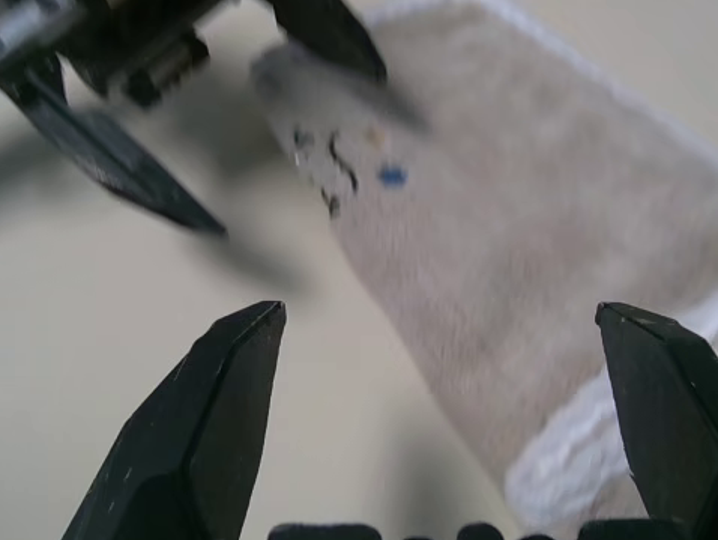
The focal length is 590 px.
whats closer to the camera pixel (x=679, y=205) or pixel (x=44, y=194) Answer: pixel (x=679, y=205)
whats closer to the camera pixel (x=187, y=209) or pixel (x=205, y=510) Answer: pixel (x=205, y=510)
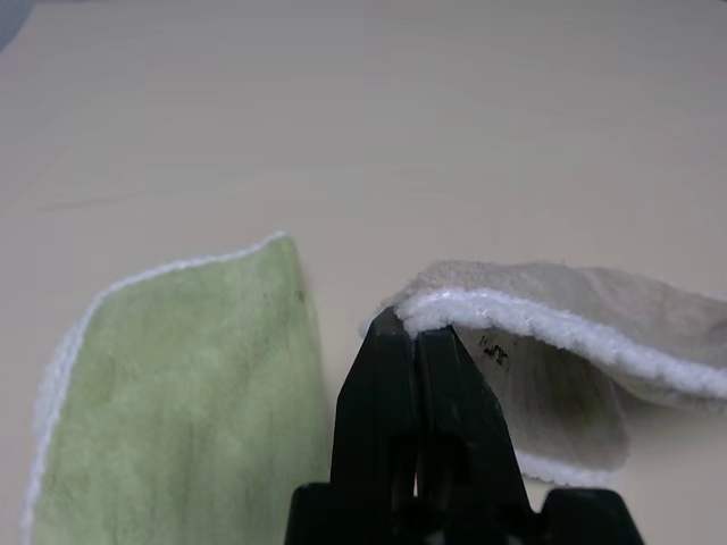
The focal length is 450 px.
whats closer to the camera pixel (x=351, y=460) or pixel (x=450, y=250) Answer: pixel (x=351, y=460)
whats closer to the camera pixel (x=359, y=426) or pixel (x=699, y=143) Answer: pixel (x=359, y=426)
